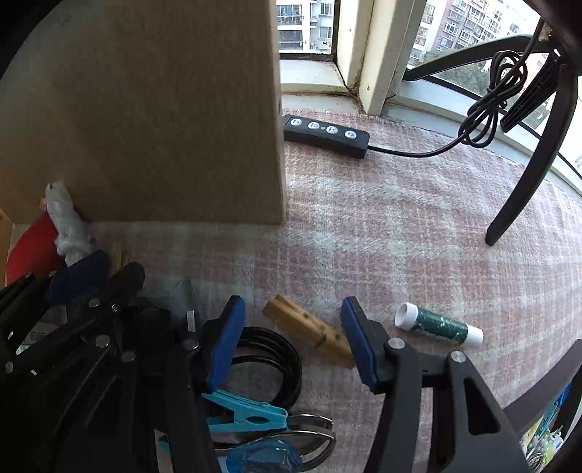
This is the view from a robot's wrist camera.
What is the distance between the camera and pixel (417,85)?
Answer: Around 15.6 centimeters.
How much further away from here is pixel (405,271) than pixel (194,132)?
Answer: Around 4.9 centimeters.
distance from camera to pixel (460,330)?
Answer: Around 10.0 centimeters.
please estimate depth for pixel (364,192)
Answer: Around 14.4 centimeters.
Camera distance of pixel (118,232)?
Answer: Around 14.3 centimeters.
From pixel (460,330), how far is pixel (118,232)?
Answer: Around 25.7 centimeters.
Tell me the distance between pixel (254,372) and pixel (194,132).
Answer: Around 12.8 centimeters.
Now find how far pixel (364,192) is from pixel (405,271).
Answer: Around 5.9 centimeters.
